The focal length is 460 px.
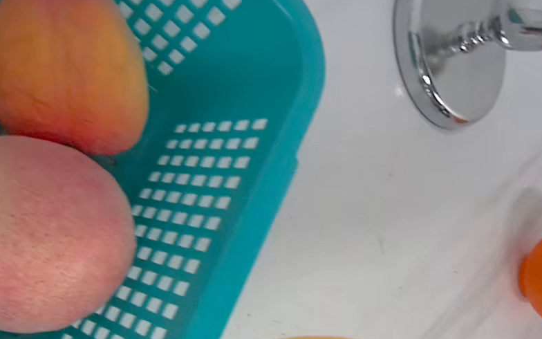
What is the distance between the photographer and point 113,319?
219 millimetres

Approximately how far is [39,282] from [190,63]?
0.136 meters

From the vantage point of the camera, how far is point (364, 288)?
15.14 inches

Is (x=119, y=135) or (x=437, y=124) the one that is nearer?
(x=119, y=135)

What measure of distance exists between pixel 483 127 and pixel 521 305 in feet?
0.679

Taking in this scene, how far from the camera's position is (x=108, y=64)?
0.707ft

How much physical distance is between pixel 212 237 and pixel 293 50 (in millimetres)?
93

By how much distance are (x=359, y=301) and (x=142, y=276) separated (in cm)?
21.5

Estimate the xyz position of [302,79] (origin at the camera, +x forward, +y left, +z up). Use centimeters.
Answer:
(23.4, -1.7, 3.8)

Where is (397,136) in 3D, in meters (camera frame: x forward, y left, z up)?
(0.424, -0.116, 0.024)

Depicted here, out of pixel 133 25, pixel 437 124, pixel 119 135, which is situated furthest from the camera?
pixel 437 124

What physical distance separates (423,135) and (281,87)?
0.247 meters

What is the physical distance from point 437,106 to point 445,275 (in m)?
0.153

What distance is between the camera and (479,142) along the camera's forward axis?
1.629ft

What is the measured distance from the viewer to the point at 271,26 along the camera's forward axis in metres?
0.237

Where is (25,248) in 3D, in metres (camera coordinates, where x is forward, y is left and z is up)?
(0.180, 0.092, -0.029)

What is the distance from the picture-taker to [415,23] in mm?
421

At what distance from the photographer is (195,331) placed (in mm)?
187

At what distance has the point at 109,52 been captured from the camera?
21.6 centimetres

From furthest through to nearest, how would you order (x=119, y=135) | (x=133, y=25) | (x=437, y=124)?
1. (x=437, y=124)
2. (x=133, y=25)
3. (x=119, y=135)

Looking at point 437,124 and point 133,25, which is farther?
point 437,124

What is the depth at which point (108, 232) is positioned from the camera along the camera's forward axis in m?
0.200
